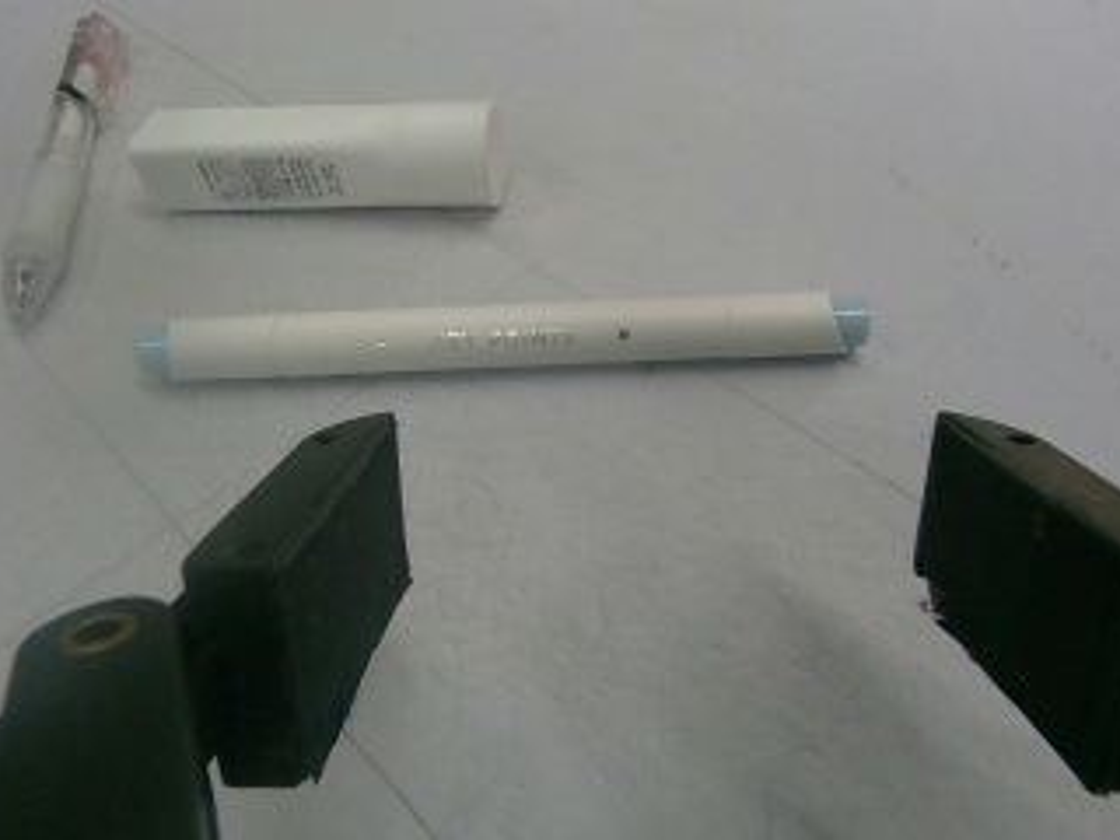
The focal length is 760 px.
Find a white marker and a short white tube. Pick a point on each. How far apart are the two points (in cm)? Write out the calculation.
White marker: at (502, 330), depth ≈ 15.1 cm
Short white tube: at (323, 159), depth ≈ 17.8 cm
Difference across the image ≈ 6.3 cm
Depth difference = 17.8 − 15.1 = 2.7 cm
Total distance = √(difference across the image² + depth difference²) = √(6.3² + 2.7²) = 6.9 cm
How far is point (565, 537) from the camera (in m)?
0.14
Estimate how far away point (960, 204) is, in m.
0.19
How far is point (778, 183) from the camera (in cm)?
19.5
